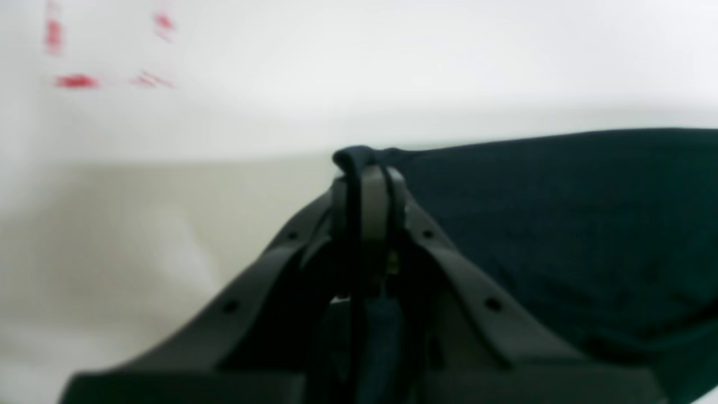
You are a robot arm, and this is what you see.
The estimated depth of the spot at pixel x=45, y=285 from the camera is 20 cm.
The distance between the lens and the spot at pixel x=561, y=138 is 22 cm.
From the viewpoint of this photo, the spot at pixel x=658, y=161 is 22 cm away.
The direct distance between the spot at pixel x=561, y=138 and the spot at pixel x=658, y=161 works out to 7 cm.
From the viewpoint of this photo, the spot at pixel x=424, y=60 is 22 cm away.
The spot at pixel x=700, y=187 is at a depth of 22 cm.
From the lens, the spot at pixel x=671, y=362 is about 20 cm away.
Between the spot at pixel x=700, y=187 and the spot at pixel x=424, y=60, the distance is 22 cm.
